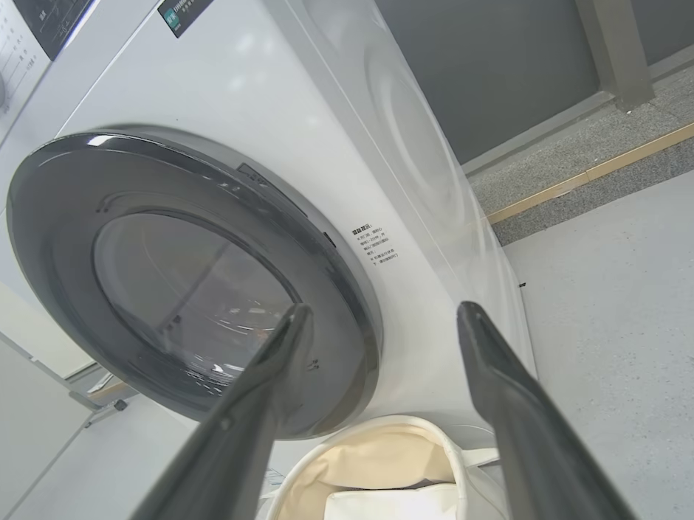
**Which is farther away in this picture, pixel (394, 48) or pixel (123, 224)?**
pixel (394, 48)

**Give an estimate of the distance between pixel (589, 158) and pixel (394, 48). Measure in metres.**
0.683m

**Which is at less depth: pixel (690, 179) or pixel (29, 484)?**
pixel (690, 179)

**the depth at pixel (175, 398), in metres?**
0.643m

**Checking: how far is pixel (589, 158) from my camera right now, in metres?**
1.000m

**Say whether pixel (250, 108) is located less than 0.6m from the camera that shot this. Reply YES or NO.**
YES

